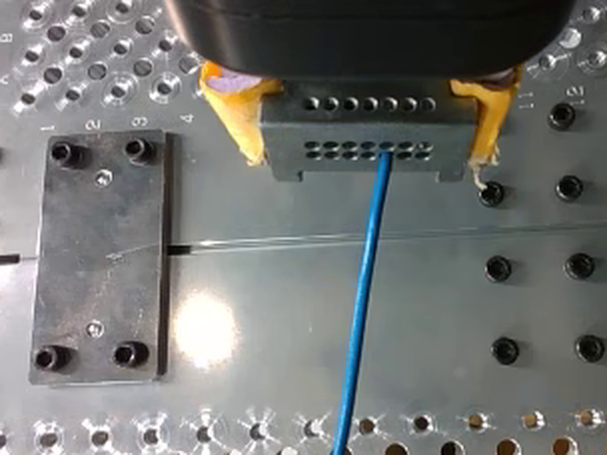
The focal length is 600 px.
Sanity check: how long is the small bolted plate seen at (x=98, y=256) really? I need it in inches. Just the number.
3.9

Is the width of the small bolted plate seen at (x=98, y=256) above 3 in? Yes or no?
No.

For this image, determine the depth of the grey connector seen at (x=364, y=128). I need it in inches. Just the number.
4.4

